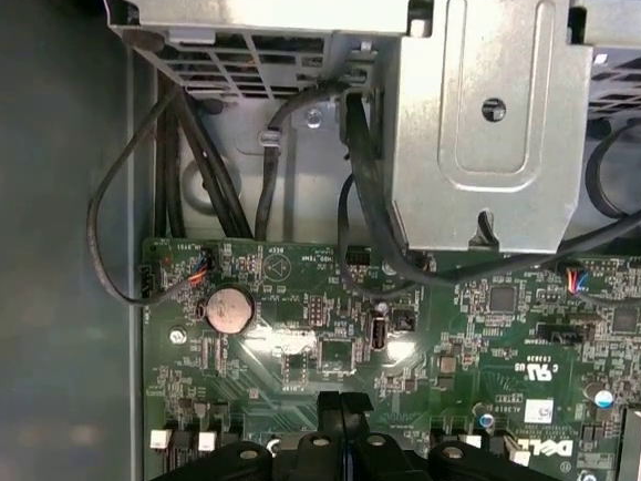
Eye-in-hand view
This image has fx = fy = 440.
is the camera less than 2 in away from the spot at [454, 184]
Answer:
No
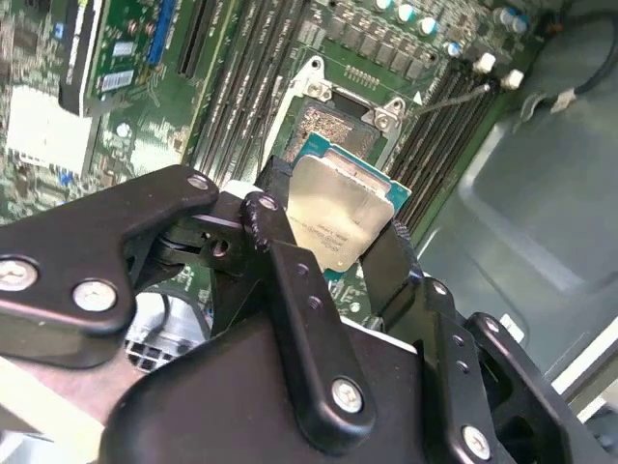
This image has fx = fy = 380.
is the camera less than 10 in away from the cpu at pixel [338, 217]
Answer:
Yes
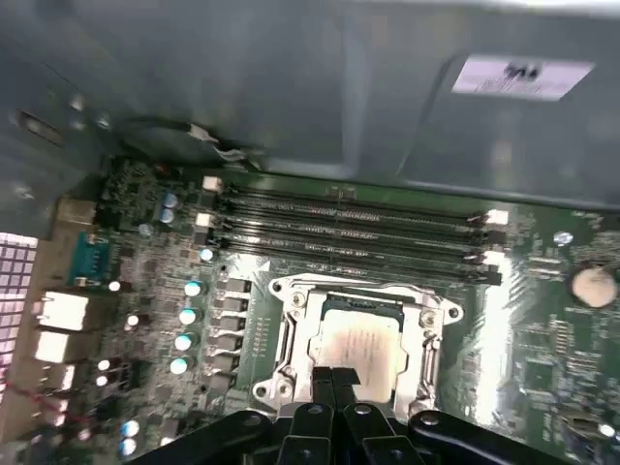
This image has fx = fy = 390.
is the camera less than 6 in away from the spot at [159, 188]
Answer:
No
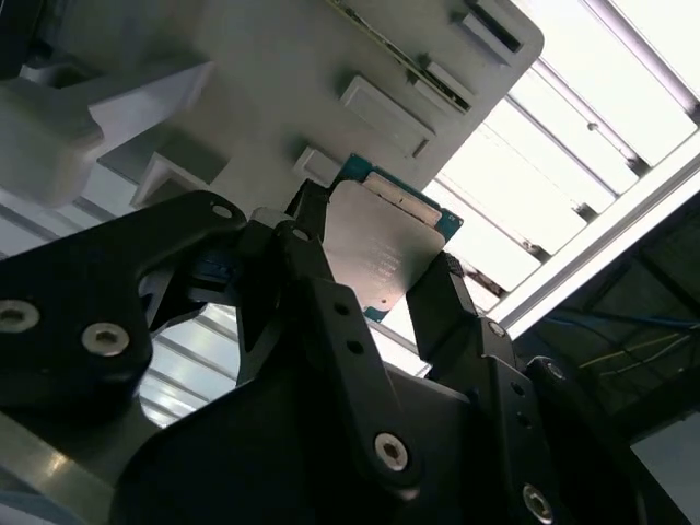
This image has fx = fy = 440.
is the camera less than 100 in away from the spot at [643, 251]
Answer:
Yes
